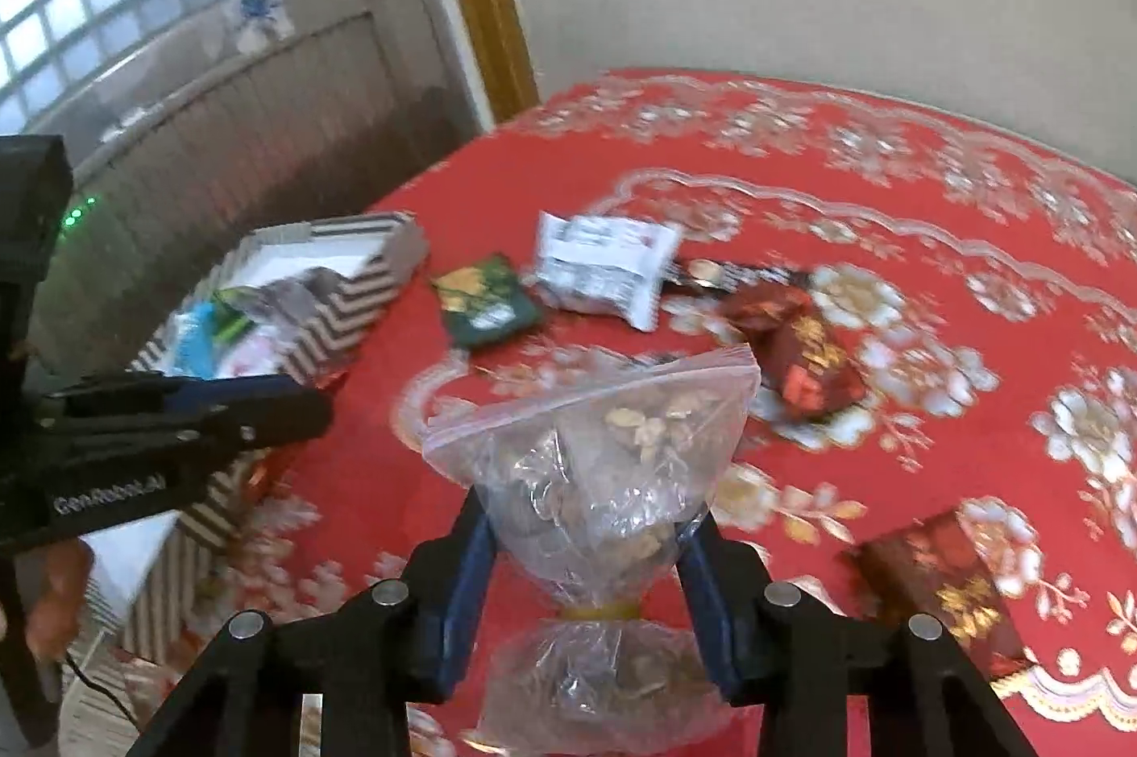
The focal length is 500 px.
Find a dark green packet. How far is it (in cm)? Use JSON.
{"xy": [483, 298], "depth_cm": 27.3}
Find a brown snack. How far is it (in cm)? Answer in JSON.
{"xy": [927, 567], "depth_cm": 12.2}
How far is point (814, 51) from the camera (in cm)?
46.4
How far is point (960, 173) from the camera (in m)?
0.306
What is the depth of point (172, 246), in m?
0.408
